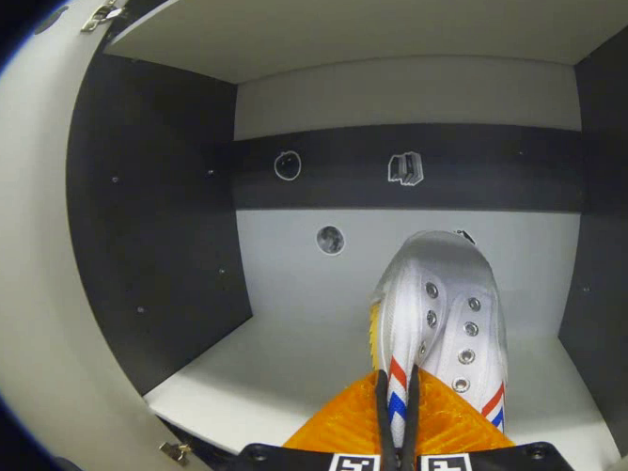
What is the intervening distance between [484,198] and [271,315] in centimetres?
38.8

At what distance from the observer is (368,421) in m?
0.092

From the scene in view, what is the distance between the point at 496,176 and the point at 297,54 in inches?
12.09

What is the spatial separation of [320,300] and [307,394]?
17.7 centimetres

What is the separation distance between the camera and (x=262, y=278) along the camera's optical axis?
0.478 metres

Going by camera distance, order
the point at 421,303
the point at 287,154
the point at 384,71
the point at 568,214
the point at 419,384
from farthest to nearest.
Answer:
1. the point at 287,154
2. the point at 384,71
3. the point at 568,214
4. the point at 421,303
5. the point at 419,384

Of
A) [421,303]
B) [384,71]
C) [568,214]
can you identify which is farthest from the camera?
[384,71]

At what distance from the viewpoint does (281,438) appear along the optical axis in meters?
0.220

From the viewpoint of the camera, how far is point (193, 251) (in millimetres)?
386

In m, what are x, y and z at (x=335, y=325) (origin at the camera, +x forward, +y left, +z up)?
(0.443, -0.028, -0.157)

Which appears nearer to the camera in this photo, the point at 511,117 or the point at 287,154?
the point at 511,117

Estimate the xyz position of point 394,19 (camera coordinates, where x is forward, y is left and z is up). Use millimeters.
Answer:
(218, -58, 246)

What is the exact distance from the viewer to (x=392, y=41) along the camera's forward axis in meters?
0.275

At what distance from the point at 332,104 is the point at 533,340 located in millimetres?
465

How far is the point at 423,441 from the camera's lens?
73mm

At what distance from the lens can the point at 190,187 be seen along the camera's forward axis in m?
0.377

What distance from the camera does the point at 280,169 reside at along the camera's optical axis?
1.378ft

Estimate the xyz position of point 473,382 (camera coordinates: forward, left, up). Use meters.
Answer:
(0.125, -0.079, -0.090)

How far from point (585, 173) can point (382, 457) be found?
15.05 inches

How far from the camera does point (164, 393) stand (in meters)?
0.286

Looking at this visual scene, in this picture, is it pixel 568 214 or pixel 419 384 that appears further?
pixel 568 214

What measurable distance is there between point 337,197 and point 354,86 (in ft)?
0.565

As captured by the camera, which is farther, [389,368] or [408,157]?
[408,157]
